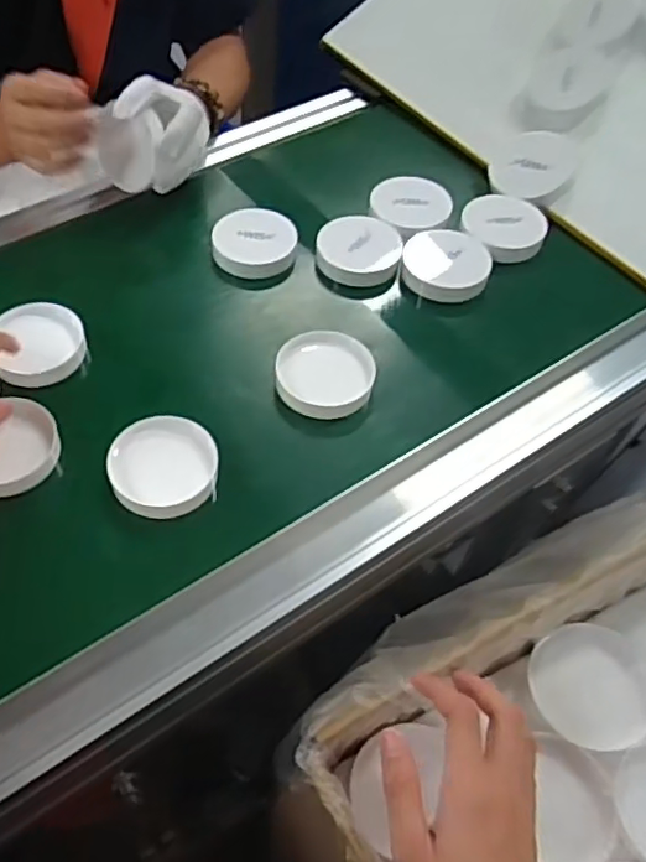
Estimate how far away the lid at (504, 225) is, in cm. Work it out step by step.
Edges: (460, 226), (548, 226)
Real size ≈ 8.2 cm
Size in the image = 548 - 460 = 88 px
Focal length ≈ 740 px
Distance from the camera = focal length · real size / size in the image = 740 · 8.2 / 88 = 69.0 cm
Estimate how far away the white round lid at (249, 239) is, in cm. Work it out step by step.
Edges: (210, 242), (298, 242)
Real size ≈ 8.2 cm
Size in the image = 298 - 210 = 88 px
Distance from the camera = focal length · real size / size in the image = 740 · 8.2 / 88 = 69.0 cm
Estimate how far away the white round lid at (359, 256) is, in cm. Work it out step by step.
Edges: (315, 250), (402, 250)
Real size ≈ 8.1 cm
Size in the image = 402 - 315 = 87 px
Distance from the camera = focal length · real size / size in the image = 740 · 8.1 / 87 = 68.9 cm
